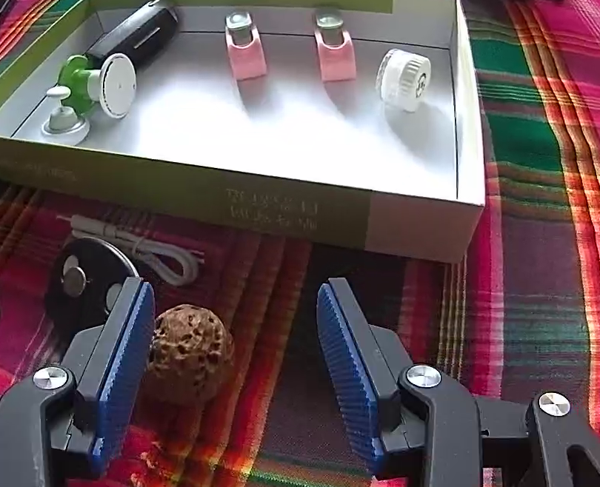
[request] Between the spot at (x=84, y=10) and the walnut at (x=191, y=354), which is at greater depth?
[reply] the spot at (x=84, y=10)
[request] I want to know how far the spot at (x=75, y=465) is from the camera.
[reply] 0.066 metres
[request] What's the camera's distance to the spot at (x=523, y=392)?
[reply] 0.137 metres
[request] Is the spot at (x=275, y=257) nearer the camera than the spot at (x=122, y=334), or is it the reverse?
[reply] the spot at (x=122, y=334)
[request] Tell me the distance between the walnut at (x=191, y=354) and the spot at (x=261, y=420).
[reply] 0.034 metres
